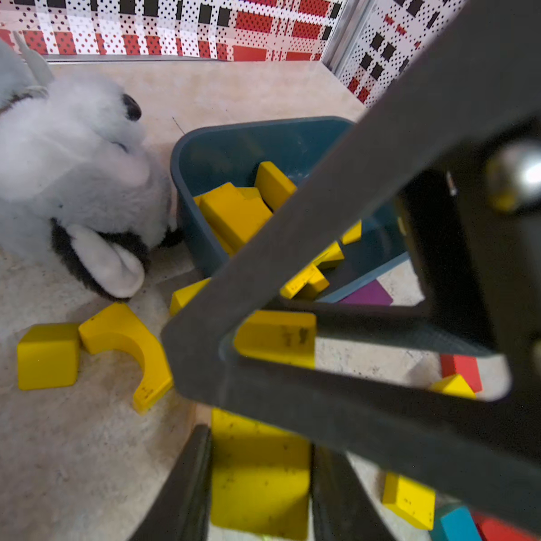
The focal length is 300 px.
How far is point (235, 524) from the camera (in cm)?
8.8
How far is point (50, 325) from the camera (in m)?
0.19
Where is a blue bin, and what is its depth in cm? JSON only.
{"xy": [217, 154], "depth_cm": 26.6}
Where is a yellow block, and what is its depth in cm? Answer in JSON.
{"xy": [48, 348], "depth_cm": 17.5}
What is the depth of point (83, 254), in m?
0.16
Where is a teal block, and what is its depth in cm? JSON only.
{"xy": [454, 523], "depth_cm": 20.3}
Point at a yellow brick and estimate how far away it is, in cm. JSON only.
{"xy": [409, 498], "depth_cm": 20.2}
